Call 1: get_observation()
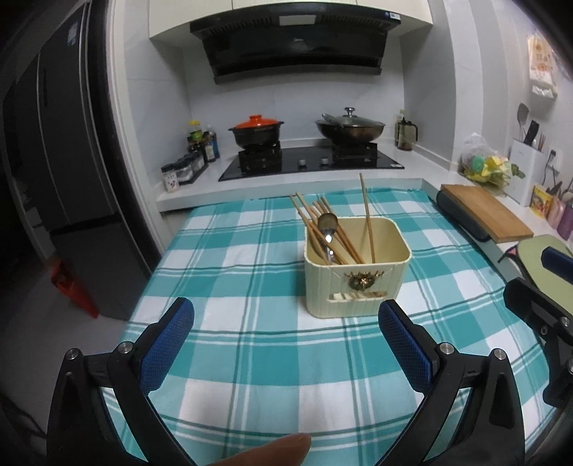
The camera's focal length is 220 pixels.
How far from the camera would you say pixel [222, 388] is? 10.3 in
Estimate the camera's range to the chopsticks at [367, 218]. 14.7 in
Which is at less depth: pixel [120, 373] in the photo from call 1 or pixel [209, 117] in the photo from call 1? pixel [120, 373] in the photo from call 1
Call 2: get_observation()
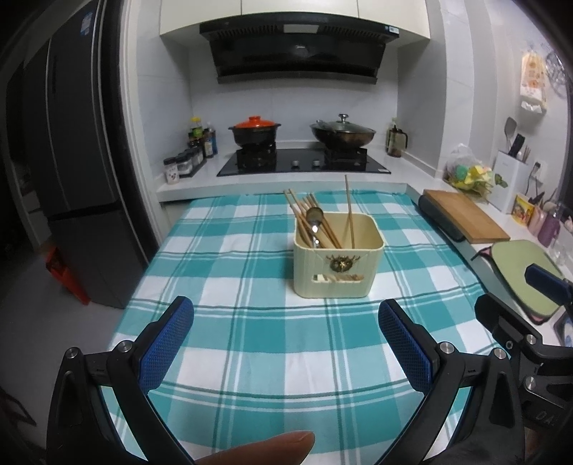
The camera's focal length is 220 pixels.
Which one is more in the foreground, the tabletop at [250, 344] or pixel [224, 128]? the tabletop at [250, 344]
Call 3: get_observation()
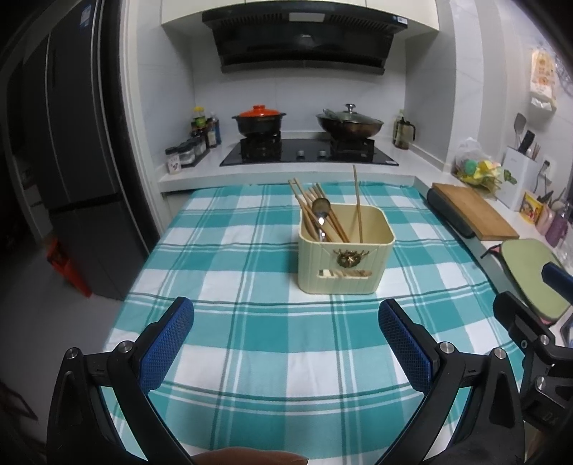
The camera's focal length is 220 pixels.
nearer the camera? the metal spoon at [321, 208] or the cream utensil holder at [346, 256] the cream utensil holder
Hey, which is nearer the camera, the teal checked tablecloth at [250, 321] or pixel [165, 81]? the teal checked tablecloth at [250, 321]
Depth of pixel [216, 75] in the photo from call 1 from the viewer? 34.0 in
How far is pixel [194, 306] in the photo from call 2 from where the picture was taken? 15.9 in
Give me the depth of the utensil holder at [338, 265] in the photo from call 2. 14.3 in
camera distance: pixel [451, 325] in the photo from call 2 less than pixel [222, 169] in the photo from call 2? yep
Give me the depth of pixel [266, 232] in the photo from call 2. 24.3 in
